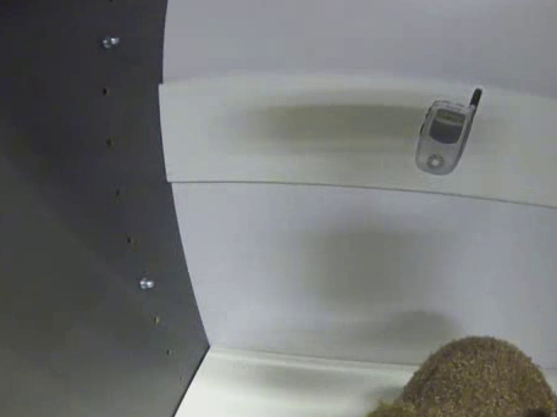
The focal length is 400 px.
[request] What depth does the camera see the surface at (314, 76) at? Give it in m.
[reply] 0.20m
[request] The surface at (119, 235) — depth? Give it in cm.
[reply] 21cm
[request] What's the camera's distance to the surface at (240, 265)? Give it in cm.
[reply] 26cm
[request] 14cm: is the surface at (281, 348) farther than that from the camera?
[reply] yes
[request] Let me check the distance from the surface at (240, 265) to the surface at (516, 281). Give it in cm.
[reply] 18cm
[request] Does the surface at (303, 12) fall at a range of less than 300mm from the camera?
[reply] yes
